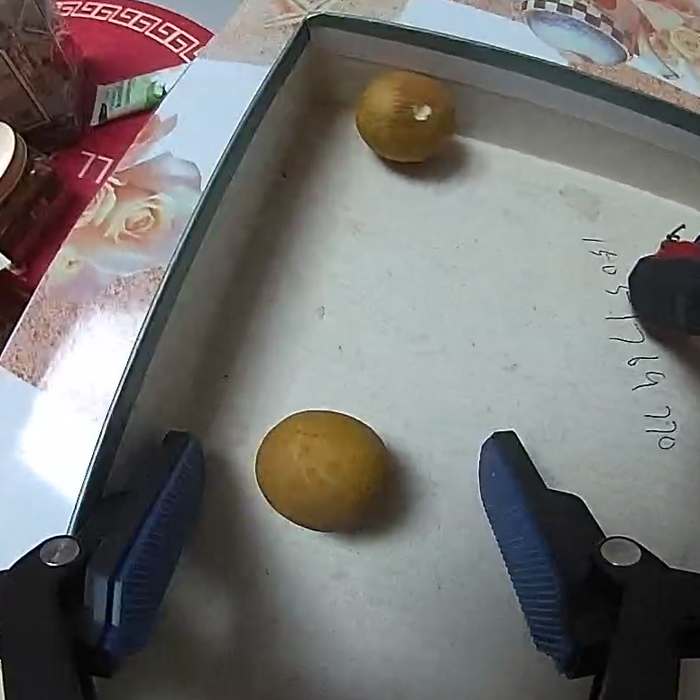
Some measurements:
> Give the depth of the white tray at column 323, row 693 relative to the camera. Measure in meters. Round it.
The white tray at column 323, row 693 is at a depth of 0.10 meters.
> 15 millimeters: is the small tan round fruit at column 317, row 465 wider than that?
Yes.
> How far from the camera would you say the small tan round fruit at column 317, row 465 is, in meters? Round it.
The camera sees the small tan round fruit at column 317, row 465 at a depth of 0.10 meters.
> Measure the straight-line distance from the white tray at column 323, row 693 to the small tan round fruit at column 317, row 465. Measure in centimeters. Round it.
As the crow flies, the white tray at column 323, row 693 to the small tan round fruit at column 317, row 465 is 6 centimeters.
